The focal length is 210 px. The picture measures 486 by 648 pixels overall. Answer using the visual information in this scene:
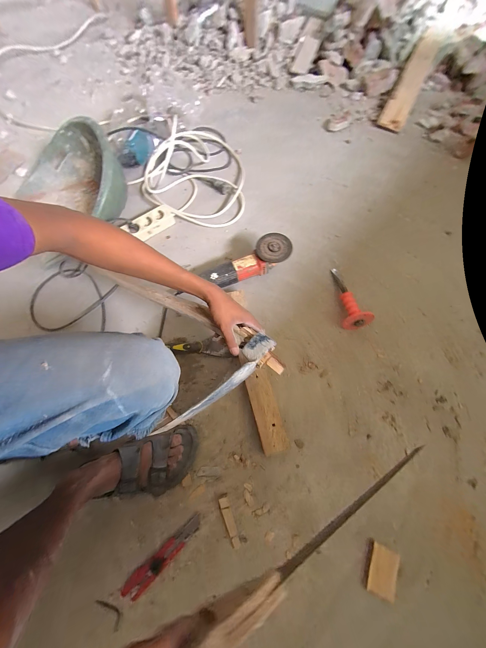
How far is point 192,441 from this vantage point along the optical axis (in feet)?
1.517

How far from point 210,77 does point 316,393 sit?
148.6cm

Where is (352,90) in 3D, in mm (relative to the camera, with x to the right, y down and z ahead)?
(511, -1092, 977)

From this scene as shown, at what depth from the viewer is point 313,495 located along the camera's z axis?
452 mm

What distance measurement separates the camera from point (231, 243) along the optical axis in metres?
0.696

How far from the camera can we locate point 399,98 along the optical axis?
3.059ft

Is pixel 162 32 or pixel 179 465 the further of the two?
pixel 162 32

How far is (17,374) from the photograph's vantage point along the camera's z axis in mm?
236

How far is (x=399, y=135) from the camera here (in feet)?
2.831

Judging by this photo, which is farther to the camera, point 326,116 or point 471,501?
point 326,116

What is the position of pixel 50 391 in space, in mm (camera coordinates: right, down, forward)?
(-215, 76, 233)

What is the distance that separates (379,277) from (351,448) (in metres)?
0.487

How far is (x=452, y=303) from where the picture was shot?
609mm

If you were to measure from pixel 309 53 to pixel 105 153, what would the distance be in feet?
3.882

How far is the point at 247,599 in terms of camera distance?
220mm

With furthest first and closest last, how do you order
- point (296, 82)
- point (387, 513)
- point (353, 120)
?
point (296, 82) → point (353, 120) → point (387, 513)

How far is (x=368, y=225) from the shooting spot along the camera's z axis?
0.710 meters

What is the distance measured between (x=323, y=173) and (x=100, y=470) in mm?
1106

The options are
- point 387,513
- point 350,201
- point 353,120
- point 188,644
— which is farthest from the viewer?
point 353,120

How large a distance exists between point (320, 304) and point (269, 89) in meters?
1.149

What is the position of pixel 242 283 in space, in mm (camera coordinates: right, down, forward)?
(-3, -120, 624)

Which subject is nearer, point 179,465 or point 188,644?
point 188,644

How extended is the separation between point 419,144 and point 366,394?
1.045m
